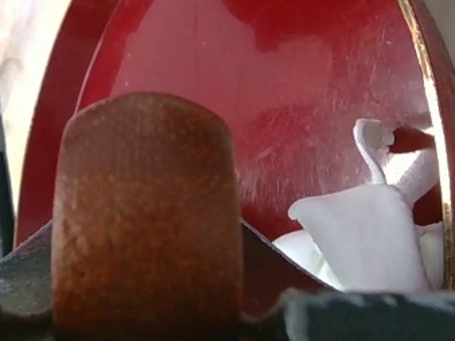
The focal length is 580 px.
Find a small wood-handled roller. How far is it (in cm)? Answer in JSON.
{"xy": [144, 220], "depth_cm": 6.3}
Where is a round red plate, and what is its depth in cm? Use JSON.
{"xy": [260, 18], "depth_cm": 22.8}
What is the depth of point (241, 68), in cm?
23.4
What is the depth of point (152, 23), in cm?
30.6
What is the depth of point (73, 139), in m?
0.07
